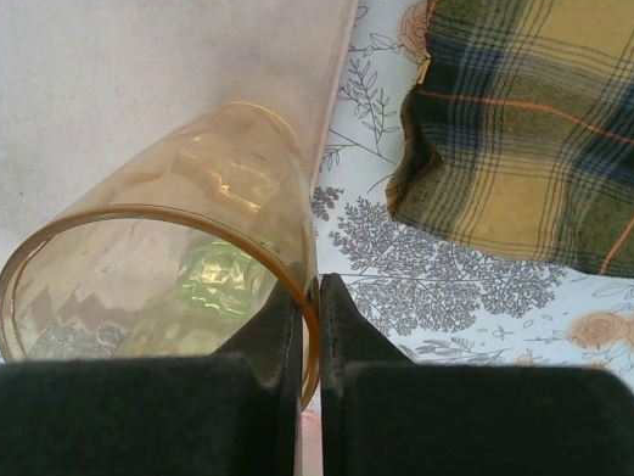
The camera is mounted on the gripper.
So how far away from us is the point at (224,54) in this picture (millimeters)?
approximately 231 mm
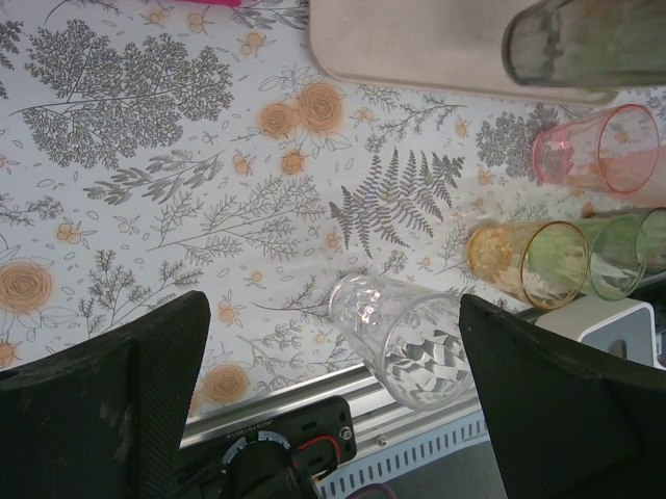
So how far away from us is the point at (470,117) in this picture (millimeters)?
approximately 422 mm
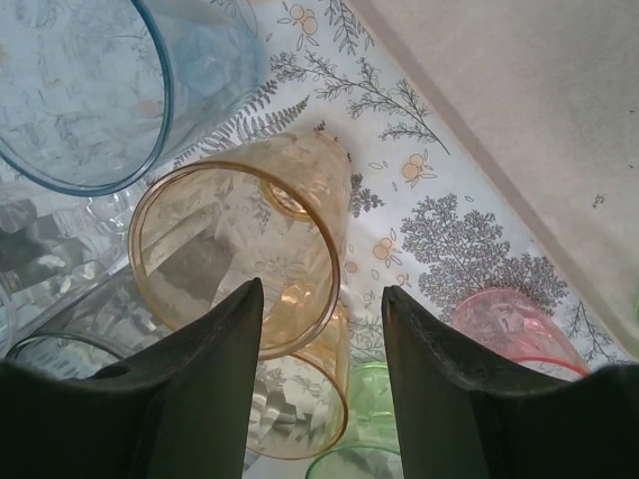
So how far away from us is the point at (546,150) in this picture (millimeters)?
approximately 254 mm
